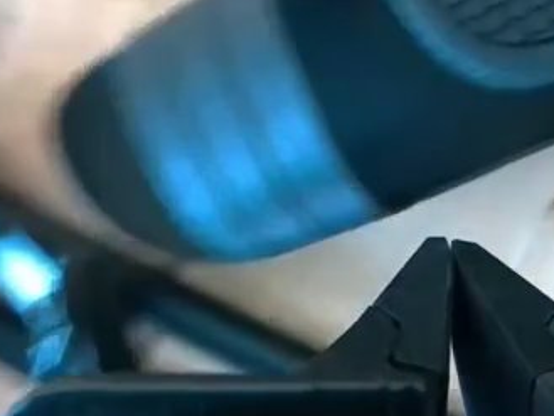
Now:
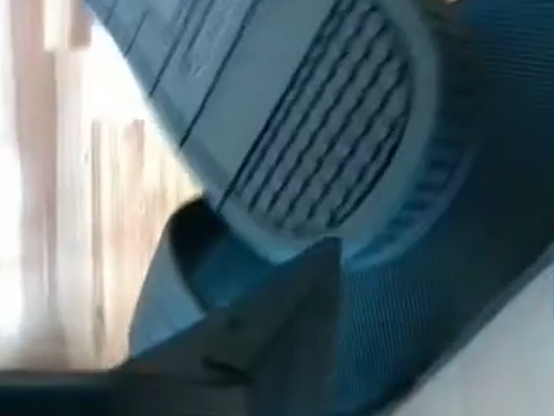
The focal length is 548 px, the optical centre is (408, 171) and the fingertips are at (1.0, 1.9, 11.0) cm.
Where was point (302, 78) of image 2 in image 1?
out of view
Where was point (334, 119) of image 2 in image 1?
out of view
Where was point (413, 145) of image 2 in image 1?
out of view
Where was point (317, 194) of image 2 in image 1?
[519, 12]
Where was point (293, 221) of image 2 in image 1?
[481, 26]
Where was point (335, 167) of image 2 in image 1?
out of view
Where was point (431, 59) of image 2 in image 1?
out of view
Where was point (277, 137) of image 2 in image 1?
out of view
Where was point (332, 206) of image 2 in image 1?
[531, 28]
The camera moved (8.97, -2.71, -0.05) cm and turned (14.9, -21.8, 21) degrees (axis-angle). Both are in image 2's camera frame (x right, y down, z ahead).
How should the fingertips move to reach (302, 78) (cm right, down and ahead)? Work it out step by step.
Match in image 1: out of view, so can't triangulate
Estimated depth: about 13.0 cm
Right of the camera = (x - centre x) * depth / focal length = (302 - 408) * 13.0 / 548 = -2.5 cm
Down from the camera = (y - centre y) * depth / focal length = (78 - 171) * 13.0 / 548 = -2.2 cm
Offset = (right, down, depth) - fingertips = (-2.5, -2.2, 13.0) - (1.0, 1.9, 11.0) = (-3.5, -4.1, 2.0) cm
Between the fingers? no
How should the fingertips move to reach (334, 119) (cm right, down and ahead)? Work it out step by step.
Match in image 1: out of view, so can't triangulate
Estimated depth: about 12.5 cm
Right of the camera = (x - centre x) * depth / focal length = (334 - 408) * 12.5 / 548 = -1.7 cm
Down from the camera = (y - centre y) * depth / focal length = (119 - 171) * 12.5 / 548 = -1.2 cm
Offset = (right, down, depth) - fingertips = (-1.7, -1.2, 12.5) - (1.0, 1.9, 11.0) = (-2.7, -3.1, 1.5) cm
Between the fingers? no
